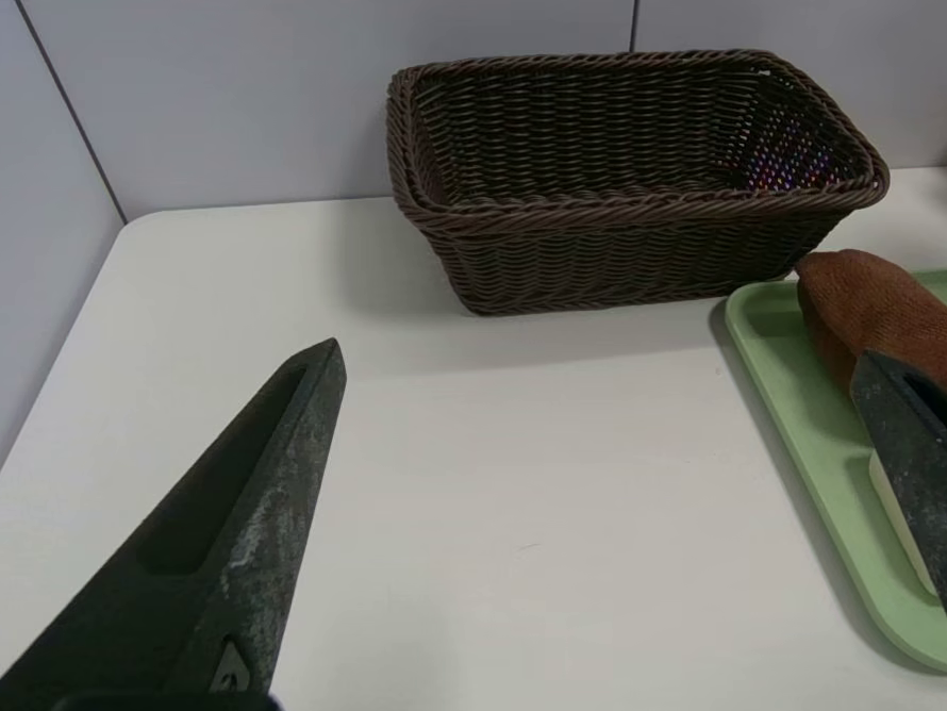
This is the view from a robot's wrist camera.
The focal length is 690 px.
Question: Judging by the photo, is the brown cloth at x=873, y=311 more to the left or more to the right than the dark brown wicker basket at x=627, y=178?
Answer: Right.

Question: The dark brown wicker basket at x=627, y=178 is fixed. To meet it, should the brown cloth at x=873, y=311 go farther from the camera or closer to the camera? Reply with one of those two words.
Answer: Farther.

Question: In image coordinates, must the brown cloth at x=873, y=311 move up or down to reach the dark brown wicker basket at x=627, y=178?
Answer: Up.

